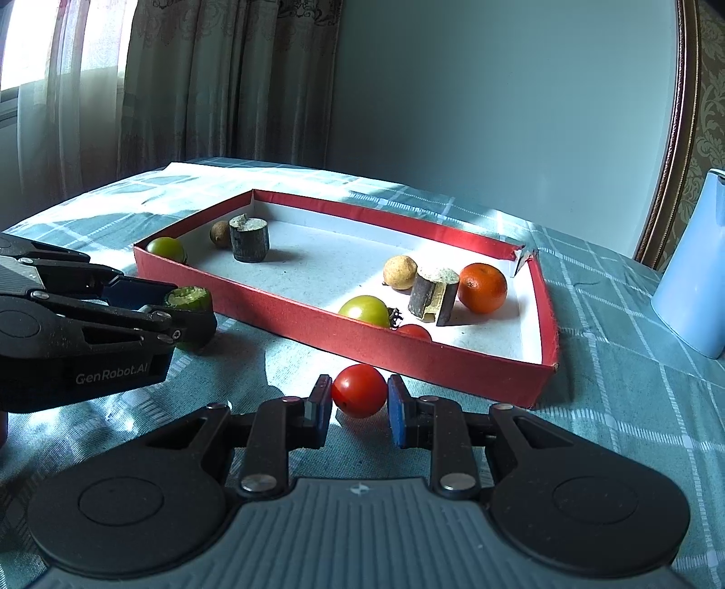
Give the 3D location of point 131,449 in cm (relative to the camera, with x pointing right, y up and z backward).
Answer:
(-5.0, -3.2, -5.7)

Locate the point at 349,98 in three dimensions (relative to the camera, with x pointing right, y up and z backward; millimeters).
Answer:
(-42, 804, -1158)

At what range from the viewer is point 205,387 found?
170mm

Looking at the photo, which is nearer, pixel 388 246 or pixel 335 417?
pixel 335 417

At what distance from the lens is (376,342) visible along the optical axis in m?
0.187

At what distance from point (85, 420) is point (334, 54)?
4.709ft

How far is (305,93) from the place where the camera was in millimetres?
1118

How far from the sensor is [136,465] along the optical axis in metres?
0.053

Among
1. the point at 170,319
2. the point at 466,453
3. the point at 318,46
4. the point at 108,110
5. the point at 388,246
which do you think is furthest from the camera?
the point at 318,46

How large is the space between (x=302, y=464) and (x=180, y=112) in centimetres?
102.0

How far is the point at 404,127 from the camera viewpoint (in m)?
1.095

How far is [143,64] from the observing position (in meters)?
0.617

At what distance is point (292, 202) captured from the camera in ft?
1.205

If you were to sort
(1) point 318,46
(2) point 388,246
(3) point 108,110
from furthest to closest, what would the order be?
(1) point 318,46
(3) point 108,110
(2) point 388,246

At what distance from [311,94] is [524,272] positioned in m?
1.211

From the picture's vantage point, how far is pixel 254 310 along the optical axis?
206 mm

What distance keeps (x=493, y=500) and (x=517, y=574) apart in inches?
0.66

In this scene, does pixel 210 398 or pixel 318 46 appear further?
pixel 318 46

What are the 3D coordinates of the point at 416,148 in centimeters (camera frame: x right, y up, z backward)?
(20.2, 54.6, -110.4)

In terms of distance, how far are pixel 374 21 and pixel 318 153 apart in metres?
0.610

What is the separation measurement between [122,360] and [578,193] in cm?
111.0

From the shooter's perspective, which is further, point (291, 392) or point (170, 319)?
point (291, 392)

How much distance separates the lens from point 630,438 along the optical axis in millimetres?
158
